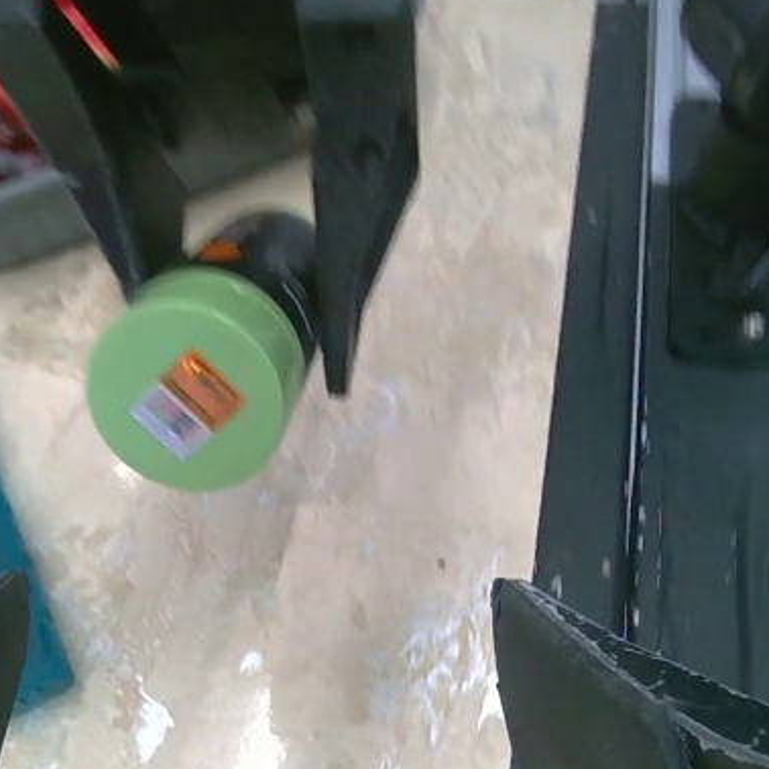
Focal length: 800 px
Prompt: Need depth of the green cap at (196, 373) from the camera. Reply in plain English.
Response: 18.4 cm from the camera.

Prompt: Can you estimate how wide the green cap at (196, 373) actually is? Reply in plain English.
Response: The green cap at (196, 373): about 4.6 cm.

